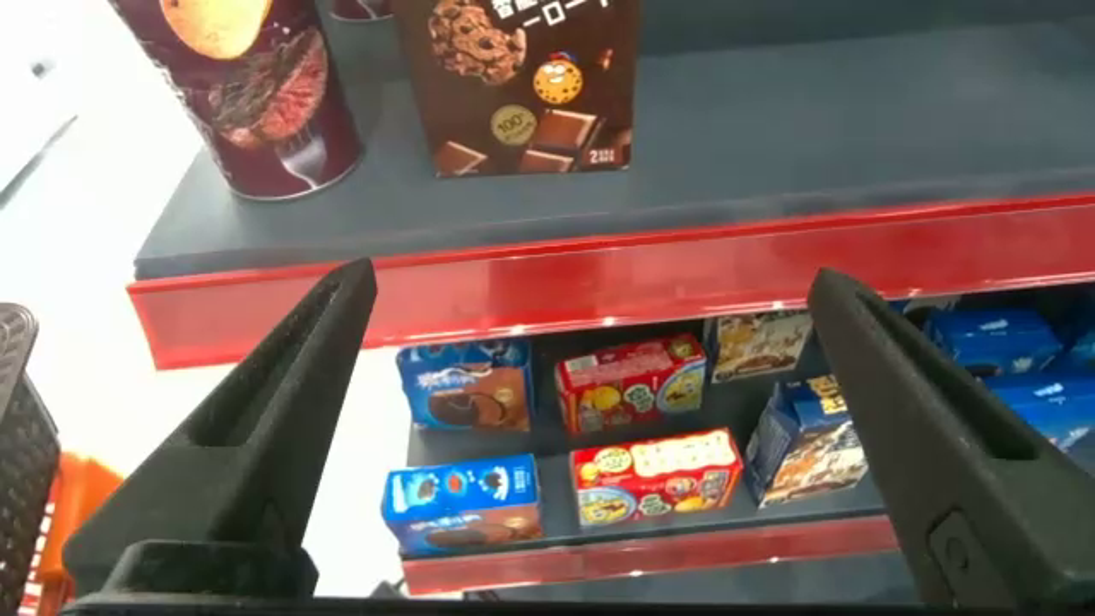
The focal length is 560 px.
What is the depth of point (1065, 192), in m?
0.234
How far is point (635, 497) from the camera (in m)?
0.480
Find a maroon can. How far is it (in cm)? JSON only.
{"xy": [236, 50], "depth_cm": 20.2}
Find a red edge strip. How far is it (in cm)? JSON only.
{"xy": [861, 536], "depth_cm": 52.9}
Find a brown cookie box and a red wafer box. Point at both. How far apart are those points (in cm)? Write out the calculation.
Brown cookie box: at (522, 74), depth ≈ 21.0 cm
Red wafer box: at (644, 479), depth ≈ 46.4 cm
Gap across the image ≈ 24.4 cm
Depth gap = 46.4 - 21.0 = 25.4 cm
Total distance = √(gap across the image² + depth gap²) = √(24.4² + 25.4²) = 35.2 cm
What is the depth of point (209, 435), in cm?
8.0
